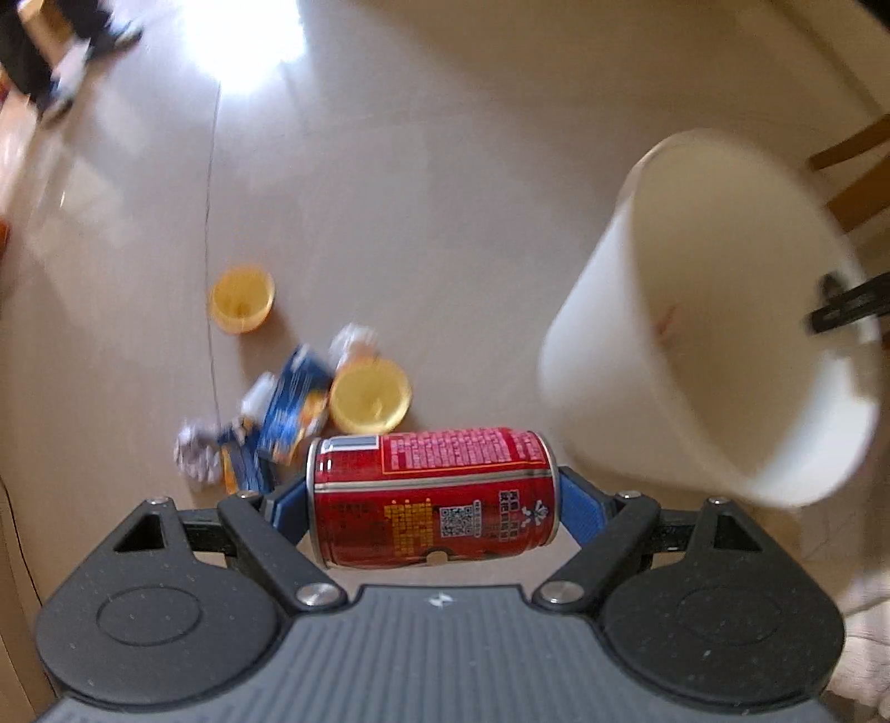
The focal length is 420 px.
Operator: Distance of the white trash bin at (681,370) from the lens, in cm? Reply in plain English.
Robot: The white trash bin at (681,370) sits about 41.1 centimeters away.
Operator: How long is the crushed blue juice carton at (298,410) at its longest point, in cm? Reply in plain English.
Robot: It's about 10.8 centimeters long.
